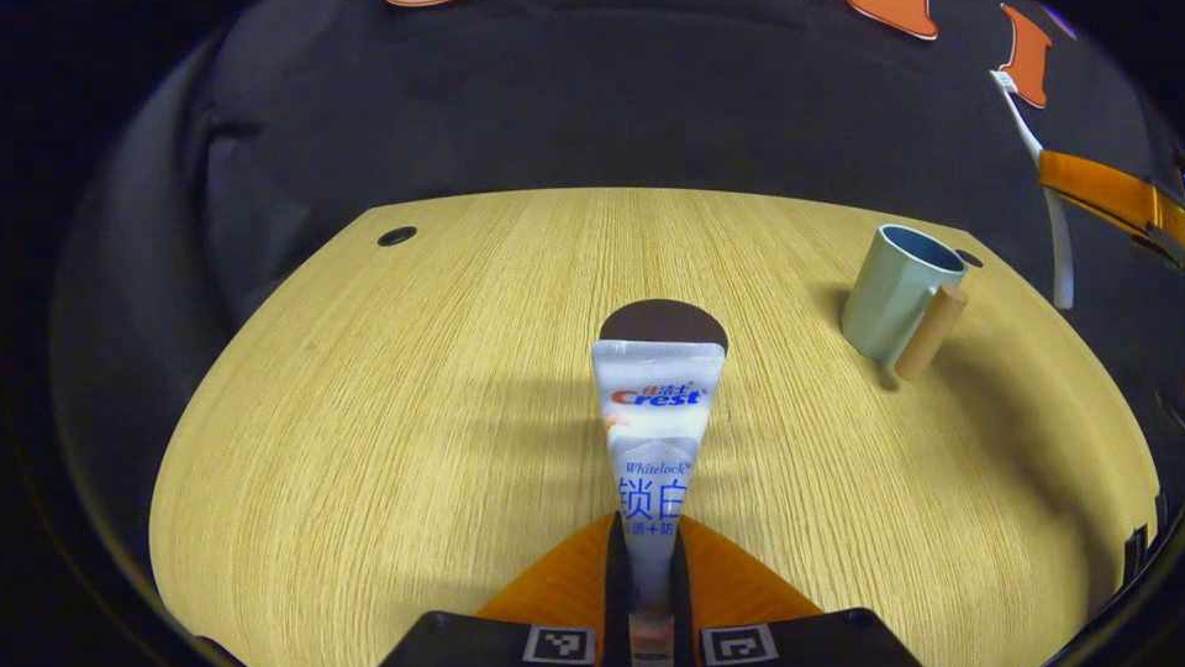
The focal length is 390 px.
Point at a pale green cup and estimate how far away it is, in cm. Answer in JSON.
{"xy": [898, 288], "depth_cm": 25.0}
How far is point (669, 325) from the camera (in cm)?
31.2
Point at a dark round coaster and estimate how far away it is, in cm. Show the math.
Location: (664, 320)
Edges: (607, 318), (721, 325)
Span in pixels = √((721 - 607)² + (325 - 318)²) = 114 px
Real span ≈ 9.2 cm
Depth = focal length × real span / span in pixels = 390 × 9.2 / 114 = 31.5 cm
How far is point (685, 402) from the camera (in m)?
0.140
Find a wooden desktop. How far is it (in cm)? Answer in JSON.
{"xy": [411, 397], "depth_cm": 24.6}
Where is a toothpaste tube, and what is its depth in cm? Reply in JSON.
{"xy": [656, 435], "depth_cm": 13.6}
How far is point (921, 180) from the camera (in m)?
0.500
